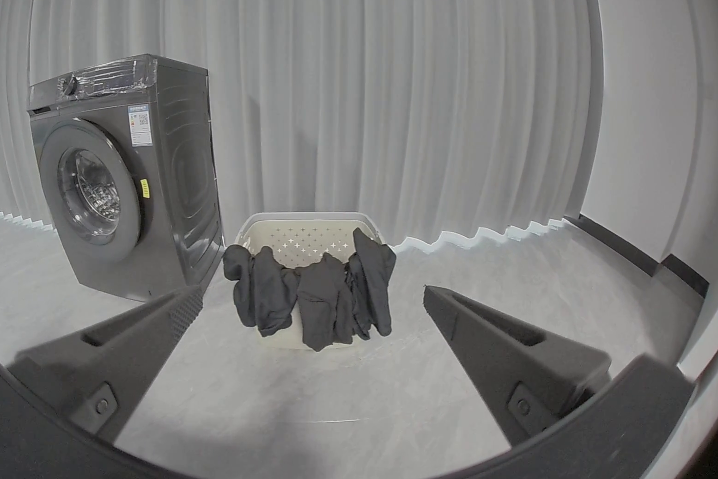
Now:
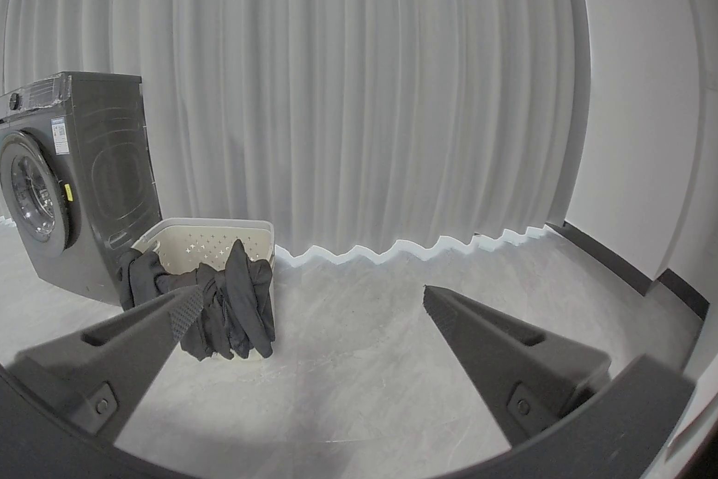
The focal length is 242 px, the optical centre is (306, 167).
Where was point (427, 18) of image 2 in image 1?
[477, 32]
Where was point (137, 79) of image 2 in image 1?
[204, 72]
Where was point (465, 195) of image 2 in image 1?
[502, 190]
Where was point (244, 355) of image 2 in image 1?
[367, 337]
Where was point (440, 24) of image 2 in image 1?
[488, 38]
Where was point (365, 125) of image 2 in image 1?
[426, 126]
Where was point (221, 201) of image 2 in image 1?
[284, 197]
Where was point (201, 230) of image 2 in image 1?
[290, 225]
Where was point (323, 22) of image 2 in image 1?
[392, 30]
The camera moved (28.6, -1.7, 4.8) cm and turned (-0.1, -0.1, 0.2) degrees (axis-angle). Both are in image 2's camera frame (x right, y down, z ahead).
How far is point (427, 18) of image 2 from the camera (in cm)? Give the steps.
Same point in image 1: (477, 32)
Lens distortion: too large to triangulate
Depth by eye ~ 80.9 cm
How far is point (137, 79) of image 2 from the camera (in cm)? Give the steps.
Same point in image 1: (204, 72)
Lens distortion: too large to triangulate
Depth by eye ~ 82.8 cm
